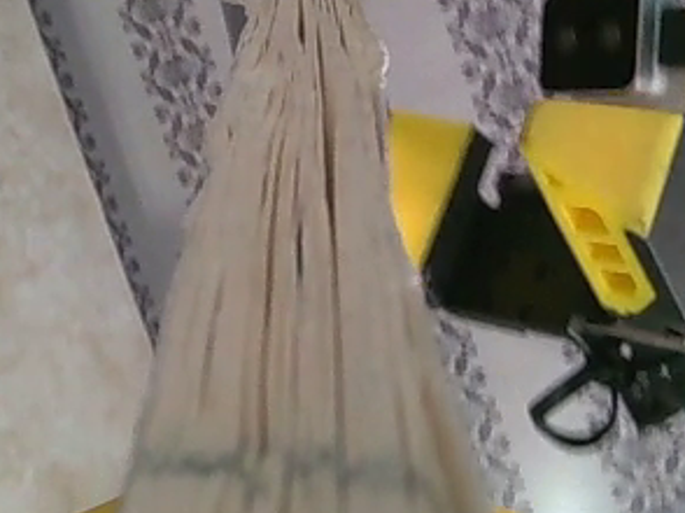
Give an estimate of the distance between the point at (75, 453) and the point at (497, 292). Use cm. Return JSON. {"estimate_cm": 40.7}
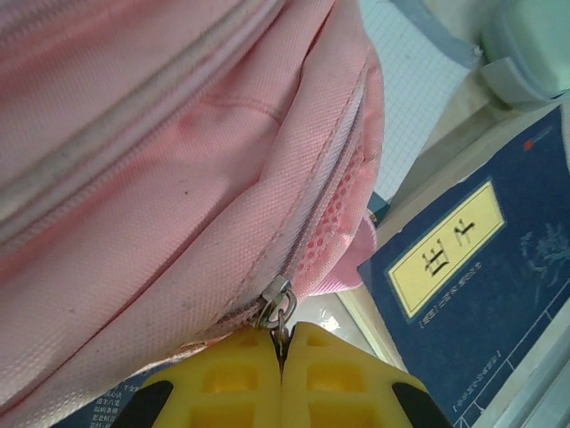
Give an estimate of the distance between the point at (471, 105) and the point at (33, 132). Use cm. Return JSON. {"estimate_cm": 27.0}
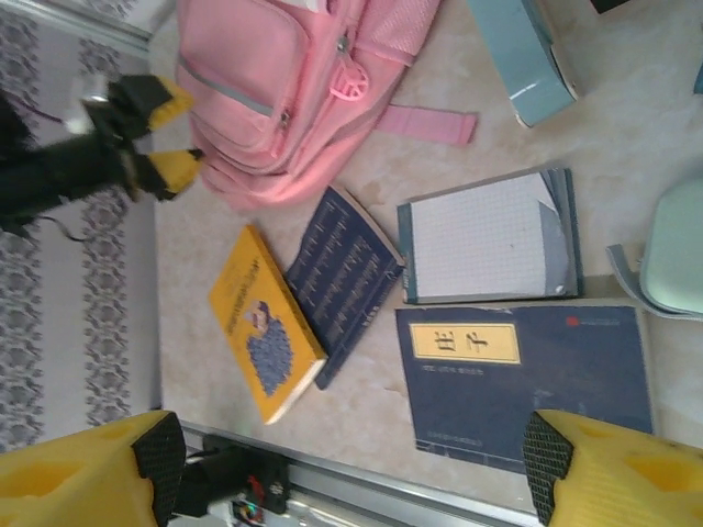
Give an estimate of the distance between the point at (363, 112) and the point at (422, 441). Use cm. Return JSON. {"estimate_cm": 30.8}
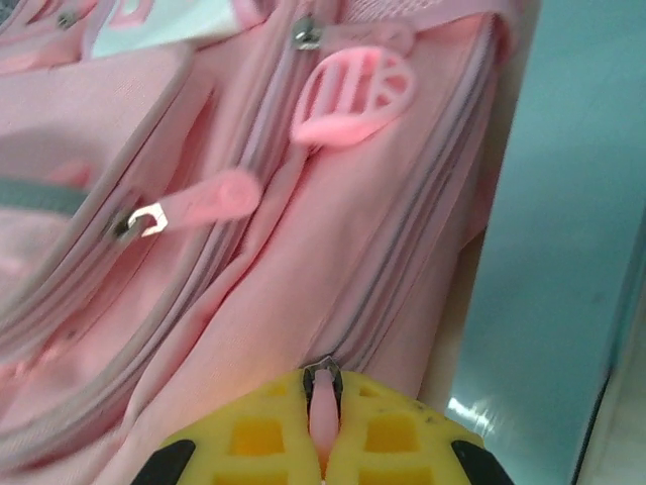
Give an estimate of the distance between the point at (408, 332) and the point at (414, 150). Use cm. Return JSON. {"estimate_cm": 5.6}
